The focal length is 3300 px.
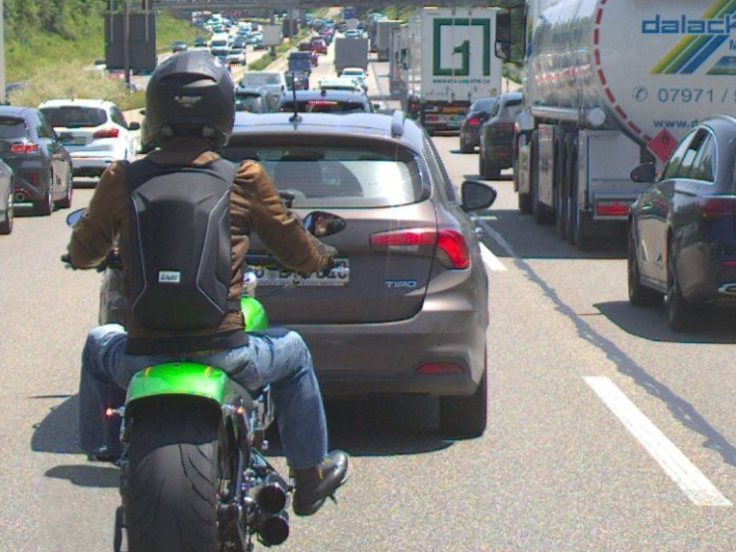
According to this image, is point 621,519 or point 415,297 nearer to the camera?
point 621,519

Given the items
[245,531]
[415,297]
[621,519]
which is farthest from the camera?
[415,297]

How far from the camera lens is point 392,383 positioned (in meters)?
14.1

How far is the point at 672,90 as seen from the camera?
33004mm

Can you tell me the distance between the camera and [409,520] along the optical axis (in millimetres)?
12216

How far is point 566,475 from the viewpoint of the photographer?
13721mm

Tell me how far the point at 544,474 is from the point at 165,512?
4823mm

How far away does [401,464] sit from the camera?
46.1 ft

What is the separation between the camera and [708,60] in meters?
32.8

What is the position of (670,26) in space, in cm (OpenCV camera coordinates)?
(302, -247, 3286)

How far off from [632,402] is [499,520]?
16.1ft

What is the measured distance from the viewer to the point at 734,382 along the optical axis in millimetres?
18397

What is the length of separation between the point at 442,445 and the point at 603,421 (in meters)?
1.41

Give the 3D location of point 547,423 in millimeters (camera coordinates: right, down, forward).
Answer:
(866, 706, 15930)

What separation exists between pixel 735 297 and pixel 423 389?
7571 millimetres

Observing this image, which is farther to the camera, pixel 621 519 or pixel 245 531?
pixel 621 519

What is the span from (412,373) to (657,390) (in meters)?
4.04

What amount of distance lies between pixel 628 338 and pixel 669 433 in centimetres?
647

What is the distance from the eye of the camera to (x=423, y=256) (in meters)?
14.1

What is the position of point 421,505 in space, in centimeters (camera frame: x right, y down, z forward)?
(20, 86, 1258)

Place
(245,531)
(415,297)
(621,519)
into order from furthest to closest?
(415,297) → (621,519) → (245,531)

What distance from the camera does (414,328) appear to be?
14.1 m
